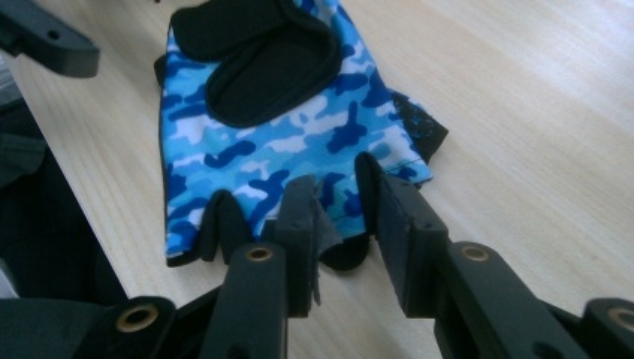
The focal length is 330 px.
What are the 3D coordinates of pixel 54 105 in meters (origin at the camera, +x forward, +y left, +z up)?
(0.157, 0.128, 0.036)

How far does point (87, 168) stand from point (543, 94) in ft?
0.67

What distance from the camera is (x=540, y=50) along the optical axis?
15.6 centimetres

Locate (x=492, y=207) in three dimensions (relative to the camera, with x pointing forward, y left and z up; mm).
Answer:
(124, -68, -11)

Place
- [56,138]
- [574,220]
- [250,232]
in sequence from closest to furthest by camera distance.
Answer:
[250,232] < [574,220] < [56,138]

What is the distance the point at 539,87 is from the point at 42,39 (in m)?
0.19

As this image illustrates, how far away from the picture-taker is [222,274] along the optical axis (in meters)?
0.12

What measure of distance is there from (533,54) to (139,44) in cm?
20.0

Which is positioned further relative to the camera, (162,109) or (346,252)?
(162,109)

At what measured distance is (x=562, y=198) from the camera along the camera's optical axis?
0.12 meters

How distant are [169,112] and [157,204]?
0.04 metres

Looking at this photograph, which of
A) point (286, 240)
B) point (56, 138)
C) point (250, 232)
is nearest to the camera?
point (286, 240)

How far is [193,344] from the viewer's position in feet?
0.18

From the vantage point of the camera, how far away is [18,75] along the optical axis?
167 millimetres

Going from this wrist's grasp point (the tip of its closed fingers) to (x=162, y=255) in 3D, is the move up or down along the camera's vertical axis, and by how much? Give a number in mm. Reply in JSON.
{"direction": "down", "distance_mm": 22}

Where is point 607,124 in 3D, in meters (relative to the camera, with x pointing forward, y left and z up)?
(0.137, -0.124, 0.023)

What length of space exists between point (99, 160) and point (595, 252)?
0.657ft

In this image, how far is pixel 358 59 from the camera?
0.362 feet

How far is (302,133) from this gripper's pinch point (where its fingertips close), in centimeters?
2.6

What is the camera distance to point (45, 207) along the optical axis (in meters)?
0.25

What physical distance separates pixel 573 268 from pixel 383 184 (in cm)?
8.2

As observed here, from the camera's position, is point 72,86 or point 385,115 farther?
point 72,86

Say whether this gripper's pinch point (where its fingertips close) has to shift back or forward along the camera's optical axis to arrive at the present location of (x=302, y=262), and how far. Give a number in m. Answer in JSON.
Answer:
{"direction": "back", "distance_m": 0.045}

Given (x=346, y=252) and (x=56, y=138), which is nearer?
(x=346, y=252)

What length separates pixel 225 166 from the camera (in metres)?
0.11

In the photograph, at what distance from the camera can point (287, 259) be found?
2.66 inches

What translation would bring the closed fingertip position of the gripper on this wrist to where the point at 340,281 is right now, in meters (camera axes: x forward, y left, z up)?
(0.003, 0.000, -0.030)
